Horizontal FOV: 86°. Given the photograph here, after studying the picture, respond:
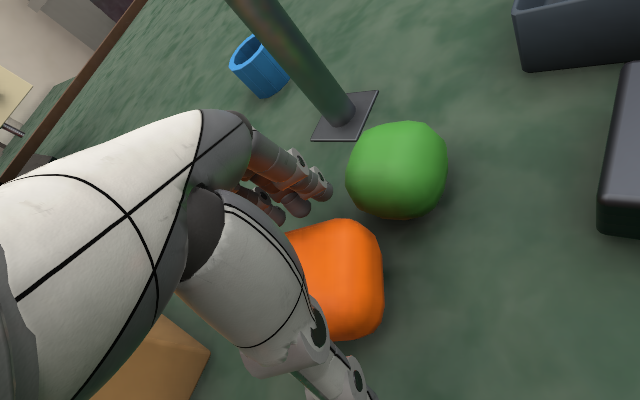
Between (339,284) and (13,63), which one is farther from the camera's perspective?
(13,63)

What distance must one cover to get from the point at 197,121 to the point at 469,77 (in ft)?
0.669

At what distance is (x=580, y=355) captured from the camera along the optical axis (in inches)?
5.49

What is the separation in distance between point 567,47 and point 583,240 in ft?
0.352

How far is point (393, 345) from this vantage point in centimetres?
18.2

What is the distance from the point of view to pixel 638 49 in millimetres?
175

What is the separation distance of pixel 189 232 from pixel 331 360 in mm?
73

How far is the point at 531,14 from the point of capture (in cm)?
18.1

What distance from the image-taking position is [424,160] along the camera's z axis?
179 mm

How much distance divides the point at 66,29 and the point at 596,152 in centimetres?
265.2

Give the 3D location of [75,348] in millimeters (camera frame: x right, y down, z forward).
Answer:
(-38, 23, 53)

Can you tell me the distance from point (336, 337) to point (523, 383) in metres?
0.082

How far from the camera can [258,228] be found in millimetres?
90

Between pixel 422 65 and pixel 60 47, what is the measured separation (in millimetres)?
2690

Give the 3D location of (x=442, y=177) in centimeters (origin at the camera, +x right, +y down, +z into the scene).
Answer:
(6.6, -1.2, 18.6)

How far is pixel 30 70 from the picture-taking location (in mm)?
2078

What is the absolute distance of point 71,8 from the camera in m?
1.783

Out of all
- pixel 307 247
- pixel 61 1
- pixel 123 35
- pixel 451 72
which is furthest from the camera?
pixel 61 1

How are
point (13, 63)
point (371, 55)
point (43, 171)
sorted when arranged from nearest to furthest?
point (43, 171), point (371, 55), point (13, 63)

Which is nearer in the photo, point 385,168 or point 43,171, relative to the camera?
point 43,171

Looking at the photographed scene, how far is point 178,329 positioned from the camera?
10.70 inches

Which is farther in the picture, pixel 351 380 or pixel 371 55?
pixel 371 55

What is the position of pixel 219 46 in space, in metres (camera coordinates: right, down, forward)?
(-0.163, -0.249, 0.563)
